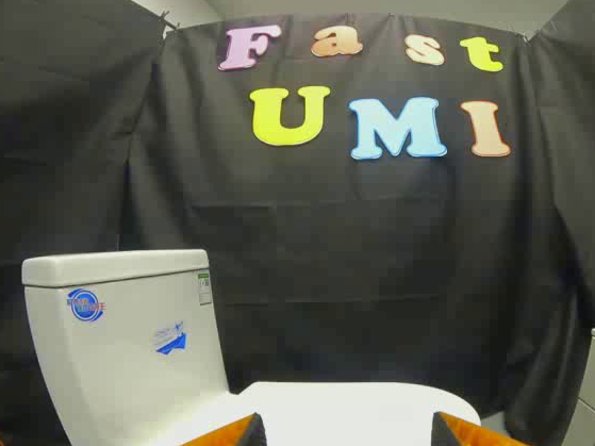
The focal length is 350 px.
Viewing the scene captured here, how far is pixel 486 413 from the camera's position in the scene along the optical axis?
0.983 m

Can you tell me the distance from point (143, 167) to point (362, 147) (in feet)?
2.796

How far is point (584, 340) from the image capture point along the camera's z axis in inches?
29.80

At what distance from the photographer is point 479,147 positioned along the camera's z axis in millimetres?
1193

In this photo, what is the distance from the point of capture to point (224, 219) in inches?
49.25

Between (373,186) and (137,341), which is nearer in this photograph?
(137,341)

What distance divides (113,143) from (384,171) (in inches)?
41.94

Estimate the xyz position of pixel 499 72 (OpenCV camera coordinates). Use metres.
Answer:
(0.875, -0.850, 1.281)

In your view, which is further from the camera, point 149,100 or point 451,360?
point 149,100

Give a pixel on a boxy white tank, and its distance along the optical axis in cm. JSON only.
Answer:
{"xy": [127, 345], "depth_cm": 40.0}

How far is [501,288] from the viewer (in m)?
1.056

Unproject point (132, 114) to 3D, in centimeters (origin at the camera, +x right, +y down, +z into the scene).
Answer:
(-72.6, -55.8, 132.9)

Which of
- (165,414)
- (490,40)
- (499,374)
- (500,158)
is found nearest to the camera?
(165,414)

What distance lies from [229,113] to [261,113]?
135 millimetres

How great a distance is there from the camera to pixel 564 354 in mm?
805

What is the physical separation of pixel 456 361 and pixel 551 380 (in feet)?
1.214

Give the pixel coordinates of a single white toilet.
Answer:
(345, 438)

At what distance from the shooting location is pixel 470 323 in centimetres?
104.5

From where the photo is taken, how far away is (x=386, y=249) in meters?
1.148
